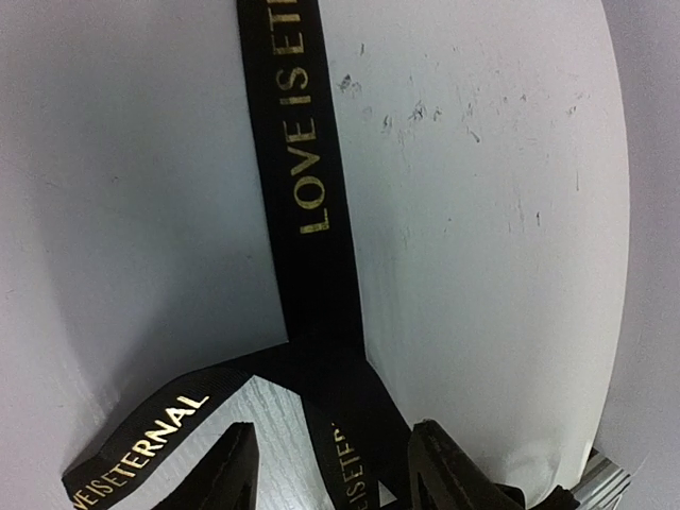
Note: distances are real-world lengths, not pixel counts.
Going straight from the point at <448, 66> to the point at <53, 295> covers 15.2 cm.
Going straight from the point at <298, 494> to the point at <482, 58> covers 19.0 cm.
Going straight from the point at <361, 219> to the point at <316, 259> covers 1.9 cm.
